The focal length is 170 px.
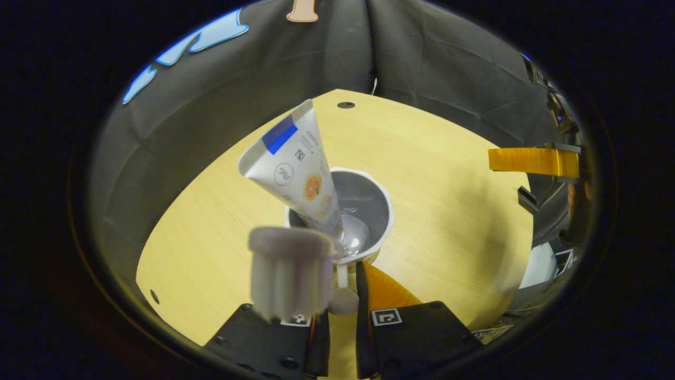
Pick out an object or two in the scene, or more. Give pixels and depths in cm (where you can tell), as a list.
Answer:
- white toothpaste tube [293,160]
- light wooden table [448,173]: 30.2 cm
- white cup [369,203]: 15.7 cm

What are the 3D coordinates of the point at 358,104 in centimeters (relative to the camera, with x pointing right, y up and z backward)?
(6.5, 31.6, -46.0)

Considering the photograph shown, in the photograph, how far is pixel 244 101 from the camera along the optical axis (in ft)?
1.208

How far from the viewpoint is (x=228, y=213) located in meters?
0.260

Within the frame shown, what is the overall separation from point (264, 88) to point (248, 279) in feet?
1.816

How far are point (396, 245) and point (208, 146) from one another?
540mm

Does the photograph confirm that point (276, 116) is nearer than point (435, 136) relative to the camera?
No

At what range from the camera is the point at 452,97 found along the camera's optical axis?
0.484 m

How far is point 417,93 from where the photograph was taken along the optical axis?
1.896 ft

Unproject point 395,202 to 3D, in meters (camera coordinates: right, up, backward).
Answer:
(0.097, -0.021, -0.268)

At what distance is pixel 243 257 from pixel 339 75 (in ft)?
2.546

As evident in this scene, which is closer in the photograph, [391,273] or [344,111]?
[391,273]

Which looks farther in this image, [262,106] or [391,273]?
[262,106]

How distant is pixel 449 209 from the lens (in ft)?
0.848

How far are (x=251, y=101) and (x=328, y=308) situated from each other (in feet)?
1.826

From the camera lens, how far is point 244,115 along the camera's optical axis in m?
0.398

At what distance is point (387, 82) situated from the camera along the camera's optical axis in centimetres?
61.9

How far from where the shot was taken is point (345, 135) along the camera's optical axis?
36.8 cm
